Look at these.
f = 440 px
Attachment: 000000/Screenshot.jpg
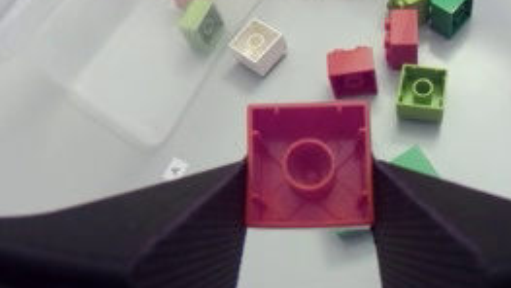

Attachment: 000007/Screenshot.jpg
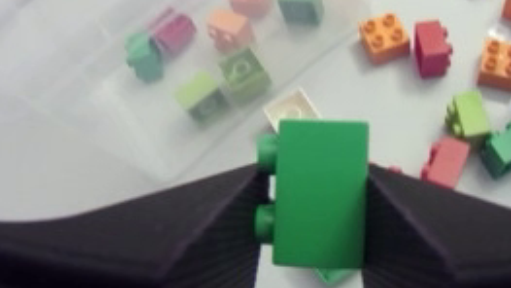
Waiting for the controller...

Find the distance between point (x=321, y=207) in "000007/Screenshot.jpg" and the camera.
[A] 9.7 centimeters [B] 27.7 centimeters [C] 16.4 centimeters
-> A
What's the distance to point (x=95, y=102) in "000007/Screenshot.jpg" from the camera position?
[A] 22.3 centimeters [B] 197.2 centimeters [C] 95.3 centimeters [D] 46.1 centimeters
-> A
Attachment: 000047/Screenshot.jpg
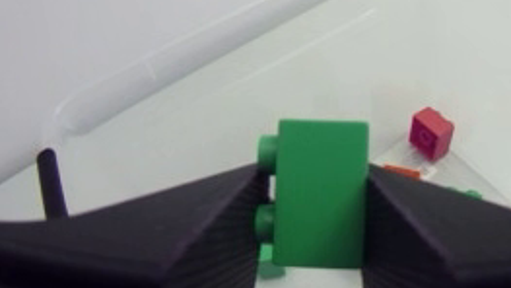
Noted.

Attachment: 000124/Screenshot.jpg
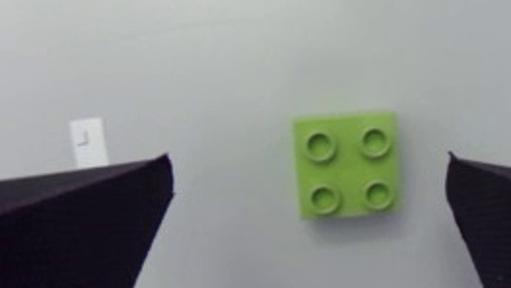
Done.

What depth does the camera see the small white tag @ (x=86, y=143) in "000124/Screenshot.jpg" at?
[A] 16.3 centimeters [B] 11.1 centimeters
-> A
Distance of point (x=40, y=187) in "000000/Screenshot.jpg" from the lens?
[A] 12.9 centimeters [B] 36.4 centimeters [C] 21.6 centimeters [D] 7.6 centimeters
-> B
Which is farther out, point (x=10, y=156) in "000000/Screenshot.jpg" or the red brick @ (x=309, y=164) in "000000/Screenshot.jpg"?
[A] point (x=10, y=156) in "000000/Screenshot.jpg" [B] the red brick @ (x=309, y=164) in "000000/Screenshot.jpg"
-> A
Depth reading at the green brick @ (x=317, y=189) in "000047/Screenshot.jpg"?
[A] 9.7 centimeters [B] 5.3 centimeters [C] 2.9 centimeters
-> A
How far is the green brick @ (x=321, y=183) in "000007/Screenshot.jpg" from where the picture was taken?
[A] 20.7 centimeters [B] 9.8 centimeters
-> B
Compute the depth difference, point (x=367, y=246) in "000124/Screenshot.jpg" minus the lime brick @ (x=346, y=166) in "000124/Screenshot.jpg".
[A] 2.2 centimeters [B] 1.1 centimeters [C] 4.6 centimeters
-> A
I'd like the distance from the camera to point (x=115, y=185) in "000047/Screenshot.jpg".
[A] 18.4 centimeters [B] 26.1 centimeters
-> B
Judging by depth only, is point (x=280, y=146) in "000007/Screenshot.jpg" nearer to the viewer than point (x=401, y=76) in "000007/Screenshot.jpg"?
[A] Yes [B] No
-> A
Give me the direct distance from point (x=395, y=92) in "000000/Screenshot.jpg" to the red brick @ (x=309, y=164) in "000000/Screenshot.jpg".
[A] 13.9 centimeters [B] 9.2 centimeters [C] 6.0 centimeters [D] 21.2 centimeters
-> D
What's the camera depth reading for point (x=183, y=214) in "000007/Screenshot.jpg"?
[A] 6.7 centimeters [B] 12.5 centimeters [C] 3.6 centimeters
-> A
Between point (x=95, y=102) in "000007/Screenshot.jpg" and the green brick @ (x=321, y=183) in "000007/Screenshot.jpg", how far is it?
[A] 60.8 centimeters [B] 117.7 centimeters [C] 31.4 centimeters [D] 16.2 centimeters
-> D
